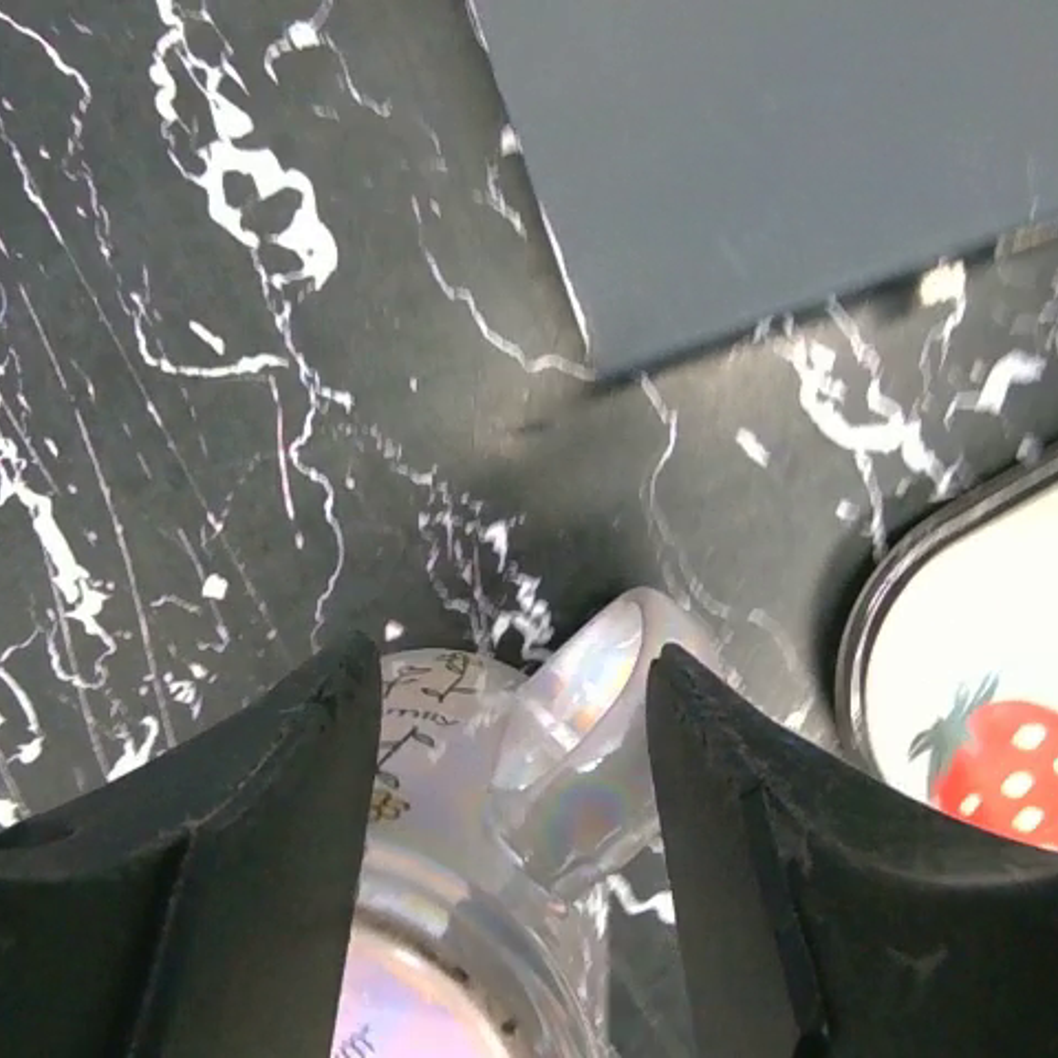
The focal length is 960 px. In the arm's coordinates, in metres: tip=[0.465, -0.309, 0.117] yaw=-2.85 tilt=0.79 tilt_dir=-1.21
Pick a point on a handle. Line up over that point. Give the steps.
Handle: at (585, 787)
Spot straight below the gripper: (540, 575)
Gap right in the image ~ 0.012 m
Gap up in the image ~ -0.023 m
Image right, in the arm's axes = (cos(yaw), sin(yaw)) = (cos(-2.85), sin(-2.85)) = (-0.958, -0.287)
Image up, in the arm's axes = (-sin(yaw), cos(yaw)) = (0.287, -0.958)
Move = gap right * image right + gap up * image up = 0.012 * (-0.958, -0.287) + (-0.023) * (0.287, -0.958) = (-0.018, 0.019) m
Goal = tip + move = (0.465, -0.309) + (-0.018, 0.019) = (0.447, -0.290) m
Distance to move = sqrt((-0.018)**2 + 0.019**2) = 0.026 m
Lined up to begin with (within 0.02 m)? 0.026 >= 0.02, so no
